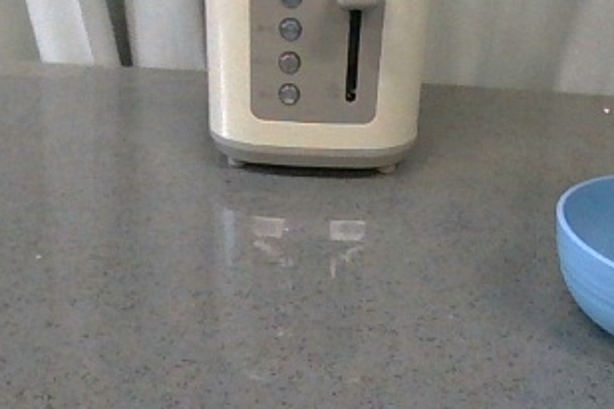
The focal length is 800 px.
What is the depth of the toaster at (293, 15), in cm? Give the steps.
Physical span ≈ 14.8 cm
Edge pixels: (205, 12), (425, 21)
Span in pixels = √((425 − 205)² + (21 − 12)²) = 220 px
Distance = focal length × physical span / span in pixels = 800 × 14.8 / 220 = 53.8 cm
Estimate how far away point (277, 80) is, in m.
0.541
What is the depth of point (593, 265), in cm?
37.2
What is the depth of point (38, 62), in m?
0.810
